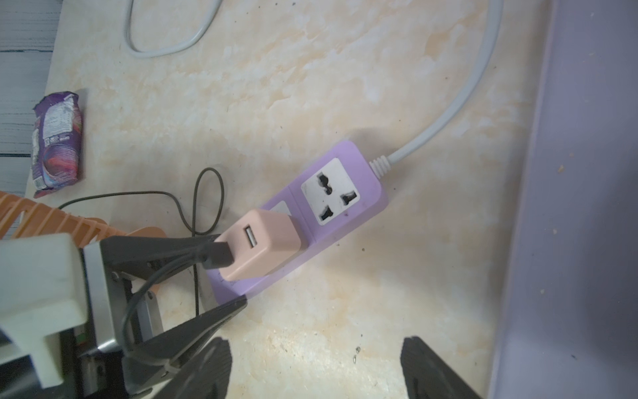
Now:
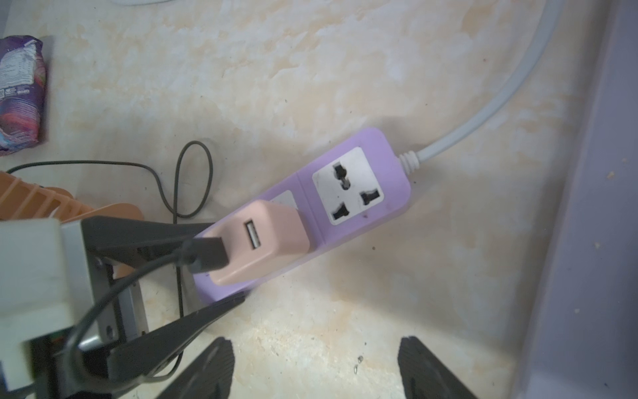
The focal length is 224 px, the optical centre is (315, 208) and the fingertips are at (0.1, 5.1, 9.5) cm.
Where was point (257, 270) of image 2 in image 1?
[258, 267]
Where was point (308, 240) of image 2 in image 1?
[299, 240]
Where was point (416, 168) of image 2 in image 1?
[388, 169]
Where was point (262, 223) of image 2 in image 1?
[256, 226]
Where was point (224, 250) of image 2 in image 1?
[230, 252]
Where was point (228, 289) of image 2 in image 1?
[239, 288]
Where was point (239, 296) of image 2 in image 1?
[248, 297]
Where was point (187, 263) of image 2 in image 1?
[201, 261]
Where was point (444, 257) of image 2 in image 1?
[425, 252]
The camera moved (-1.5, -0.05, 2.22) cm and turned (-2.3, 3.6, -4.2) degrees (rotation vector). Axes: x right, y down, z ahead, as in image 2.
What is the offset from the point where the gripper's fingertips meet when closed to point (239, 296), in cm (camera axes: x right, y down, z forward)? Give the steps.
Same point in image 1: (248, 297)
Lens distortion: small, but non-square pixels can throw off triangulation
Depth ≈ 16.8 cm
Right of the camera ≈ -5.7 cm
Down from the camera ≈ 6.1 cm
Offset = (right, down, depth) - fingertips = (-5.7, 6.1, 16.8) - (0.1, 5.1, 9.5) = (-5.8, 1.0, 7.3) cm
Between the fingers? no
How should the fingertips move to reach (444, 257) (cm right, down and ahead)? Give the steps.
Same point in image 1: (425, 252)
Lens distortion: small
Corrected for the turn = (425, 252) rotated by (2.3, -3.6, 4.2) degrees = (404, 249)
Disparity in x = 404 - 444 = -40 px
Pixels from centre = 404 - 315 = 89 px
Depth = (focal length * move right - pixels from centre * move ahead) / disparity = (224 * (-1.5) - 89 * 2.22) / (-40) = (-336 - 197.58) / (-40) = -533.58 / (-40) = 13.3 cm
Right of the camera ≈ 7.7 cm
Down from the camera ≈ 2.7 cm
Offset = (right, down, depth) - fingertips = (7.7, 2.7, 13.3) - (0.1, 5.1, 9.5) = (7.6, -2.4, 3.8) cm
Between the fingers? no
